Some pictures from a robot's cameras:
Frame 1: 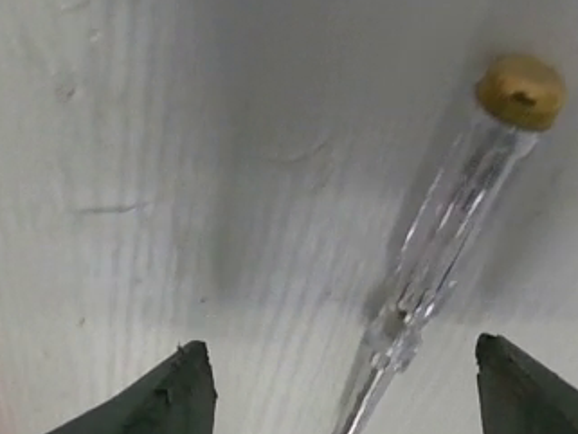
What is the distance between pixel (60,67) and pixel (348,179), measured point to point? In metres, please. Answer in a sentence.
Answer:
I'd say 0.052 m.
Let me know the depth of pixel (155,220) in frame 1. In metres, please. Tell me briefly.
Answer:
About 0.140 m.
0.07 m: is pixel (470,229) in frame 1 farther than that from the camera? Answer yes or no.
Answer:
Yes
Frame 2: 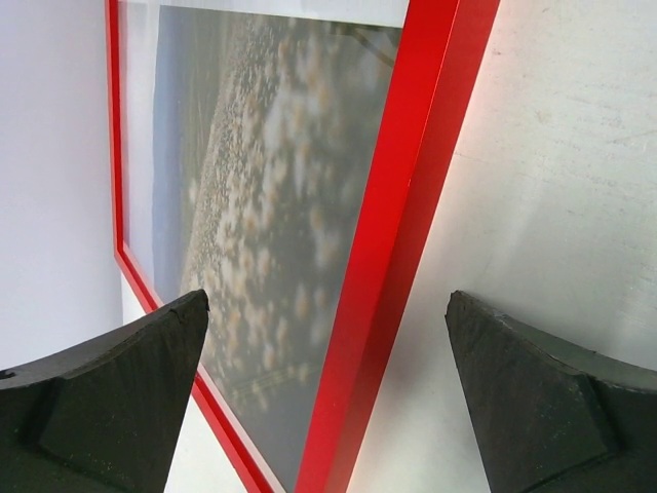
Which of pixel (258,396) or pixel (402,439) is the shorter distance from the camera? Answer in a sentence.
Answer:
It looks like pixel (402,439) is nearer.
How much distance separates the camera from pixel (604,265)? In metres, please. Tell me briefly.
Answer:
0.106 m from the camera.
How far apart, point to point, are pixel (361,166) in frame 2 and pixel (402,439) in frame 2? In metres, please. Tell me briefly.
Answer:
Approximately 0.116 m.
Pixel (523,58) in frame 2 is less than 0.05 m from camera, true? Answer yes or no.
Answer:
No
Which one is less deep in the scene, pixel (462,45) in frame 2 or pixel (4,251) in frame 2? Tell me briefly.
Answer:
Pixel (462,45) in frame 2, it seems.
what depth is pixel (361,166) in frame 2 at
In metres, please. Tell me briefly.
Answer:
Looks like 0.166 m.
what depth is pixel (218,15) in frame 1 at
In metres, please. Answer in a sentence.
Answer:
The camera is 0.112 m from pixel (218,15) in frame 1.
